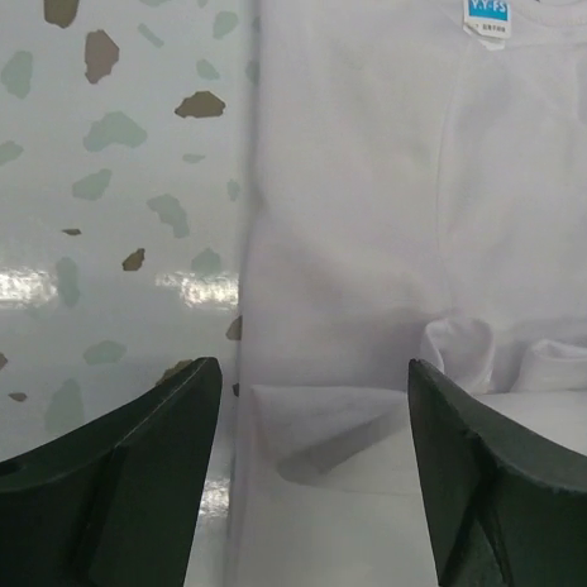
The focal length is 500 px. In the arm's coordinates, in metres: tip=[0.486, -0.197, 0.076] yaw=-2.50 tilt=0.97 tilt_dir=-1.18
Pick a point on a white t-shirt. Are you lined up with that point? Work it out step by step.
White t-shirt: pixel (442, 175)
Where the gripper would land, going straight down: (269, 358)
Error right in the image ≈ 0.082 m
Error up in the image ≈ 0.086 m
Image right, in the arm's axes = (cos(yaw), sin(yaw)) = (cos(-2.50), sin(-2.50)) = (-0.801, -0.598)
Image up, in the arm's axes = (-sin(yaw), cos(yaw)) = (0.598, -0.801)
Move = error right × image right + error up × image up = 0.082 × (-0.801, -0.598) + 0.086 × (0.598, -0.801) = (-0.014, -0.118) m
Target = tip + move = (0.486, -0.197) + (-0.014, -0.118) = (0.472, -0.315) m
Distance to move = √((-0.014)² + (-0.118)²) = 0.119 m
Lined up (within 0.02 m)? 0.119 ≥ 0.02, so no
